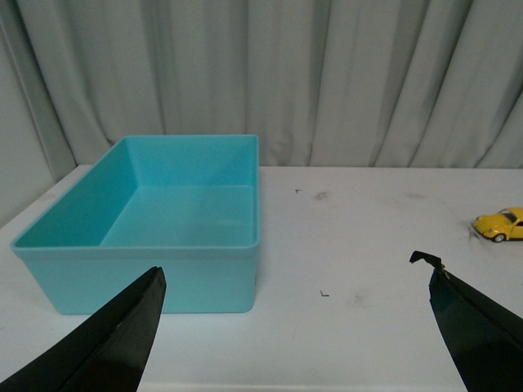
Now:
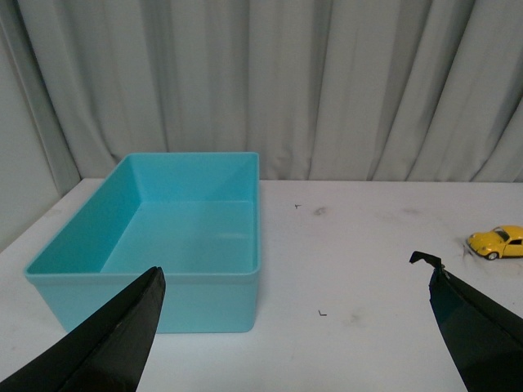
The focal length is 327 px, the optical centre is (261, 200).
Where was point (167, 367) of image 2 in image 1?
[162, 347]
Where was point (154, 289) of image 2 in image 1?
on the gripper
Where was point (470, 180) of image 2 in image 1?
[474, 166]
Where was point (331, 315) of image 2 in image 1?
[334, 296]
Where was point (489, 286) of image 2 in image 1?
[497, 268]
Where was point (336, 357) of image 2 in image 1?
[339, 337]
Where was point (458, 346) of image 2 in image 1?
on the gripper
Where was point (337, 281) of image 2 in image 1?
[339, 263]
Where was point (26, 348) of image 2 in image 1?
[16, 328]
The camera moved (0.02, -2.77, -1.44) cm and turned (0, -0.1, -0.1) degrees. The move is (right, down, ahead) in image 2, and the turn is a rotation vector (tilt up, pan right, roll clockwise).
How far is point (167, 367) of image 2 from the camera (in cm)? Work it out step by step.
Same point in image 1: (162, 347)
Lens distortion: small
Without the rotation = (162, 347) rotated by (0, 0.1, 0.1) degrees = (162, 347)
Parallax in y = 347 - 367 = -20 px
Pixels from centre = 347 - 200 = 147 px
Depth = (focal length * move down - pixels from centre * move ahead) / parallax = (327 * (-2.77) - 147 * (-1.44)) / (-20) = (-905.79 - (-211.68)) / (-20) = -694.11 / (-20) = 34.7 cm
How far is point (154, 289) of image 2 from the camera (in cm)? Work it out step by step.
Same point in image 1: it moves with the camera, so can't triangulate
Depth by eye ≈ 9.3 cm
